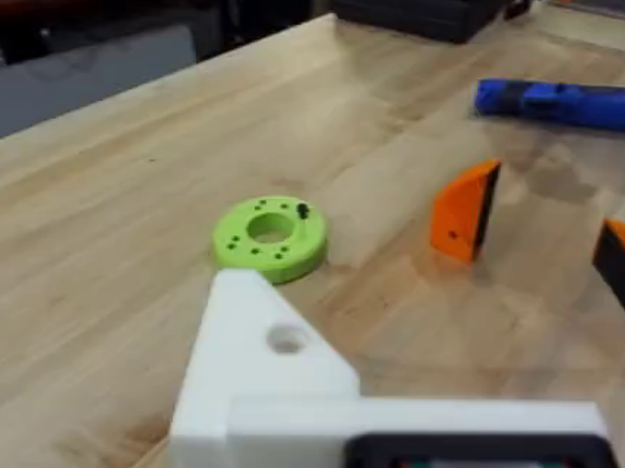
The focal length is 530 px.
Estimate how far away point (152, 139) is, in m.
0.564
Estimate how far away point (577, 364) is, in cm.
34.9
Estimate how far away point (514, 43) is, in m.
0.792
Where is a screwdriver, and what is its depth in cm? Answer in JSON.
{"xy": [592, 106], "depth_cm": 57.3}
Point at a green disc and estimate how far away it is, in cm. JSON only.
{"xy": [270, 233], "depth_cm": 44.2}
